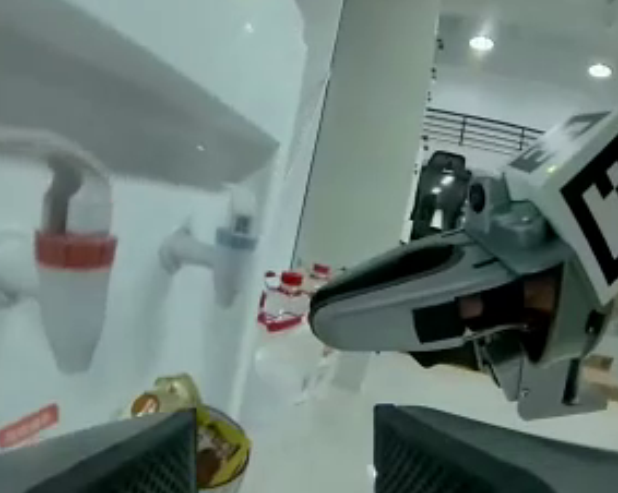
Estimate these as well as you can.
The cup at pixel (212, 461) lies at roughly 18.2 centimetres from the camera.
Of the point at (322, 16) and the point at (250, 177), nearest the camera position is the point at (250, 177).
The point at (555, 350) appears at a camera distance of 13.4 centimetres.
Measured from the camera, the point at (396, 110) is 135.9 centimetres away.
The range from the camera to the point at (197, 51) is 14.1 centimetres.
The point at (361, 3) is at a depth of 137.1 centimetres.
The depth of the point at (402, 38) is 133.6 centimetres.
